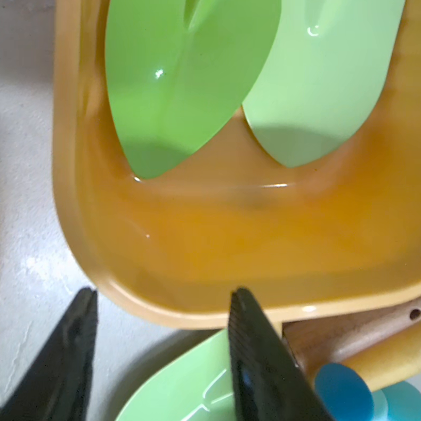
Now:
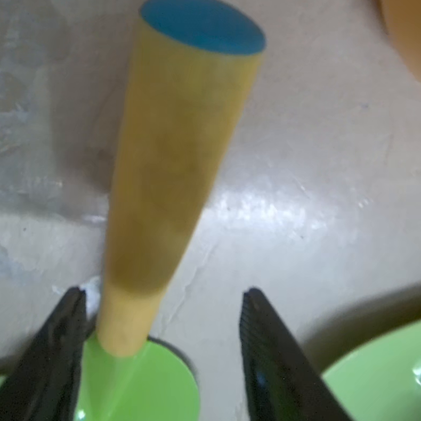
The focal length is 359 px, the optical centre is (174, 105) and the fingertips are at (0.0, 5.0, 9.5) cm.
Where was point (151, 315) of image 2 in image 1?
out of view
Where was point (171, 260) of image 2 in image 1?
out of view
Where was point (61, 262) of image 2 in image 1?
out of view
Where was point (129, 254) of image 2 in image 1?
out of view
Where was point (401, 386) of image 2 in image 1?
[194, 403]
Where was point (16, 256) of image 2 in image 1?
out of view
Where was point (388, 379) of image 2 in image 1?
[181, 400]
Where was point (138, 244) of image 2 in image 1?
out of view
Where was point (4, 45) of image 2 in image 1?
out of view
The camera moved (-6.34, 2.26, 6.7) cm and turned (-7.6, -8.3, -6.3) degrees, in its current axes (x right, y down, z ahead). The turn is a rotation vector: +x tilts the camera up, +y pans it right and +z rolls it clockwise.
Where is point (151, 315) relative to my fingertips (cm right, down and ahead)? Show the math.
In image 1: out of view, so can't triangulate
Depth by eye ≈ 10.5 cm
Right of the camera ≈ -0.7 cm
Down from the camera ≈ 5.8 cm
From the fingertips = (right, down, depth) - fingertips = (-0.7, 5.8, 10.5) - (0.0, 5.0, 9.5) = (-0.7, 0.8, 1.0) cm
Is that point where the fingertips would close? maybe
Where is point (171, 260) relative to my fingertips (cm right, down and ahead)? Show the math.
In image 1: out of view, so can't triangulate
Depth by eye ≈ 9.0 cm
Right of the camera ≈ -0.1 cm
Down from the camera ≈ 3.7 cm
From the fingertips = (right, down, depth) - fingertips = (-0.1, 3.7, 9.0) - (0.0, 5.0, 9.5) = (-0.1, -1.3, -0.5) cm
Is that point where the fingertips would close? maybe
